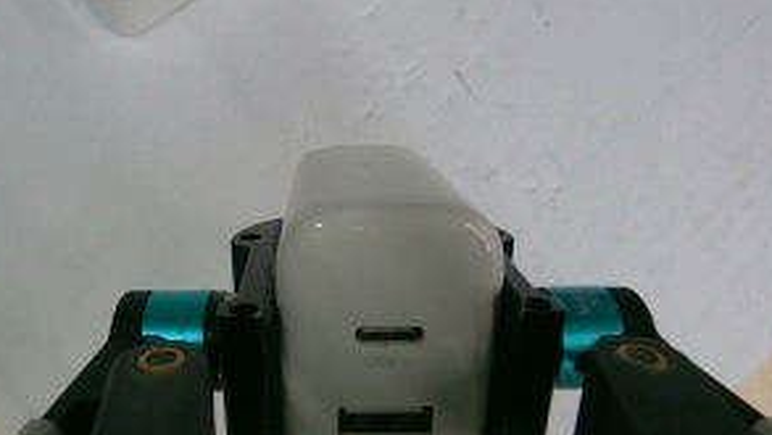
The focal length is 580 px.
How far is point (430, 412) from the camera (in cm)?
9.1
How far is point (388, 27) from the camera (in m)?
0.239
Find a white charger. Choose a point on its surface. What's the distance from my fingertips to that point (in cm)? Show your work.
Where the fingertips would meet: at (355, 301), depth ~ 11.2 cm
White charger: at (391, 257), depth ~ 8.4 cm
Ahead = object depth - fingertip depth = 8.4 - 11.2 = -2.8 cm
Right of the fingertips ~ 0.3 cm
Down from the fingertips ~ -0.8 cm
Straight-line distance = sqrt(ahead**2 + right**2 + down**2) = sqrt((-2.8)**2 + 0.3**2 + (-0.8)**2) = 2.9 cm
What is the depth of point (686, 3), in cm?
25.8
